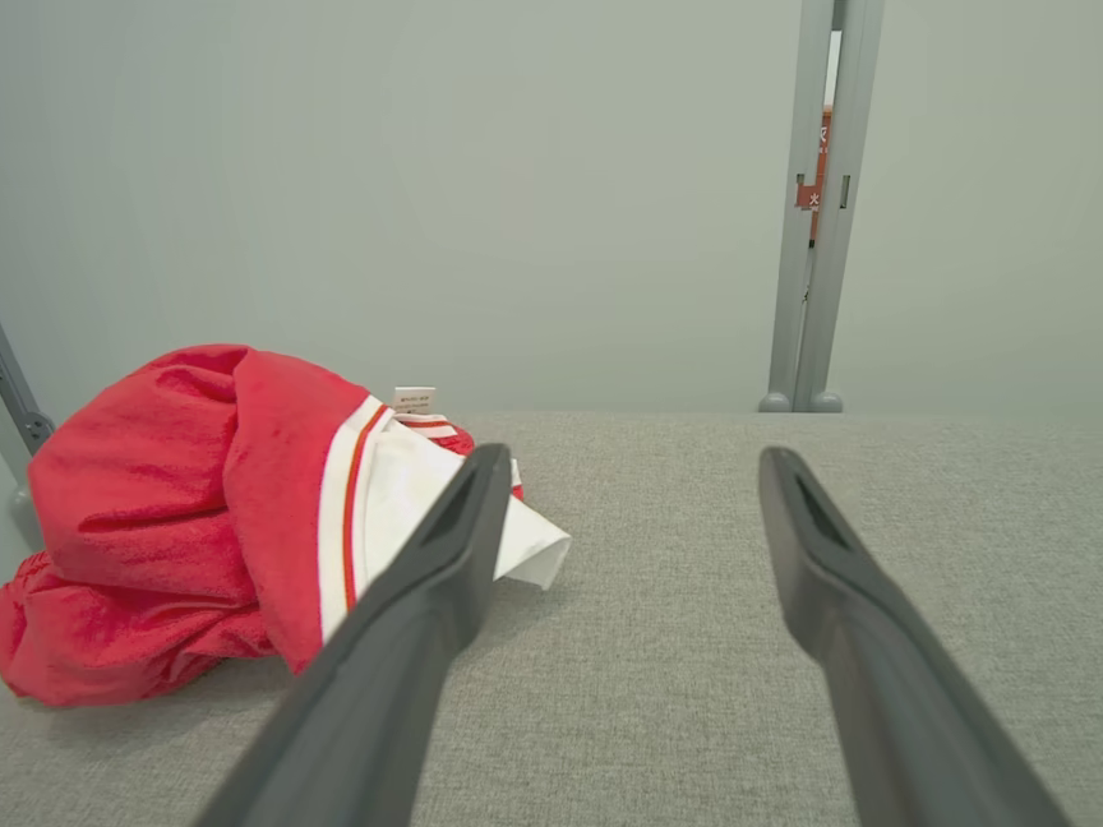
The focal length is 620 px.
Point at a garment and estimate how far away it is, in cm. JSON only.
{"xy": [238, 483], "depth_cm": 23.5}
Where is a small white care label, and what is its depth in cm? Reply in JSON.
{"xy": [414, 397], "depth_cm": 36.9}
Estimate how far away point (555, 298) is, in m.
0.745
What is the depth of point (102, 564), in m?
0.221
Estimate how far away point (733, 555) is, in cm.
31.1
